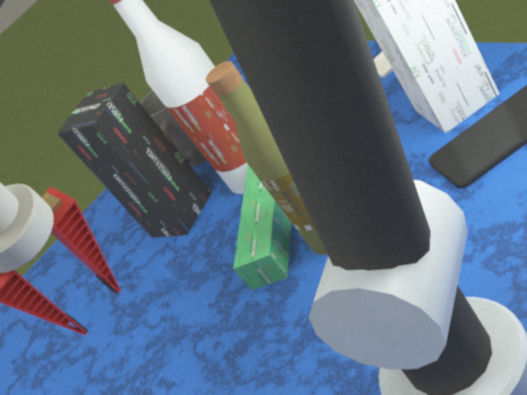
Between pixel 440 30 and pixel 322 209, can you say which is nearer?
pixel 322 209

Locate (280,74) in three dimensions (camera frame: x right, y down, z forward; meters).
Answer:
(0.009, -0.065, 0.428)

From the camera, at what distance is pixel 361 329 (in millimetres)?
555

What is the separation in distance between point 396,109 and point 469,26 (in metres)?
1.46

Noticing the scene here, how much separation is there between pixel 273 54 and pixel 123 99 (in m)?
0.58

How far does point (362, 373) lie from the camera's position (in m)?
0.72

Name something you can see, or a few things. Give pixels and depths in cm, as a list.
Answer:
- box [261, 237]: 87.6 cm

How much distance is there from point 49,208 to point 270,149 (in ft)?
0.73

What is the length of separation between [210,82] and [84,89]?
3044 millimetres

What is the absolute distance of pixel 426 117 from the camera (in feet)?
3.06

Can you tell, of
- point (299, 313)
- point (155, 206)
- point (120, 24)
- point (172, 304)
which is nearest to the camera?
point (299, 313)

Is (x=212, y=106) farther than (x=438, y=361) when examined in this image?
Yes

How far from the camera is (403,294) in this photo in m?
0.52

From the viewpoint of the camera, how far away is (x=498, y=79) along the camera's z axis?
0.92 meters

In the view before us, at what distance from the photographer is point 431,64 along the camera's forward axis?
33.57 inches

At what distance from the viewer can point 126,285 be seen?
3.371 feet

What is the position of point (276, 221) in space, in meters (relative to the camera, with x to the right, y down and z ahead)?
(0.014, 0.027, 0.896)

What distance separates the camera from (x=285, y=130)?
1.508ft
